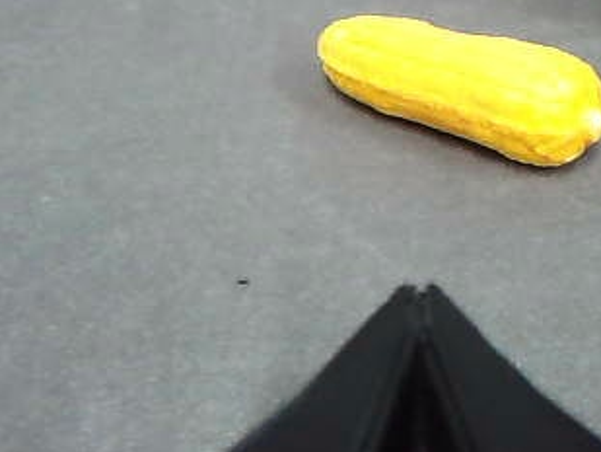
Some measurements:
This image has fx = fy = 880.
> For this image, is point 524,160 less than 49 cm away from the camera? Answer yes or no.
Yes
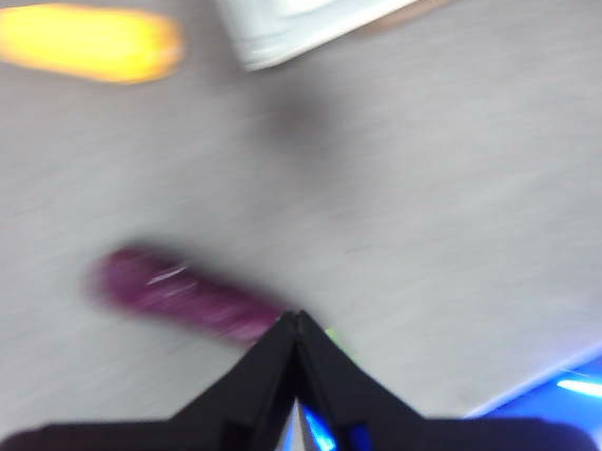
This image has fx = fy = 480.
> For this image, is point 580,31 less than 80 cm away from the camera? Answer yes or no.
Yes
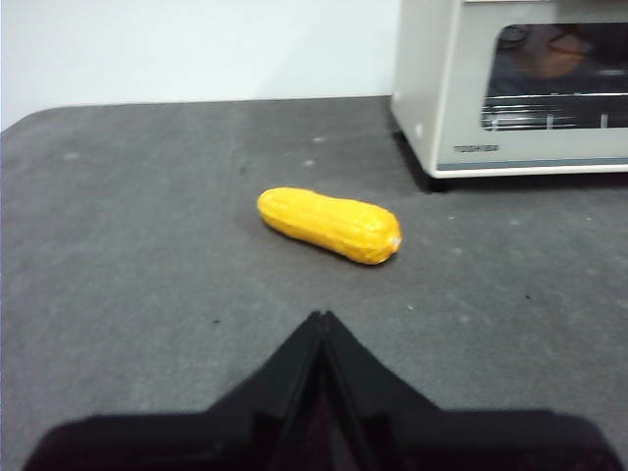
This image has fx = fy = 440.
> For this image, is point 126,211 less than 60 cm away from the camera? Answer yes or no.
Yes
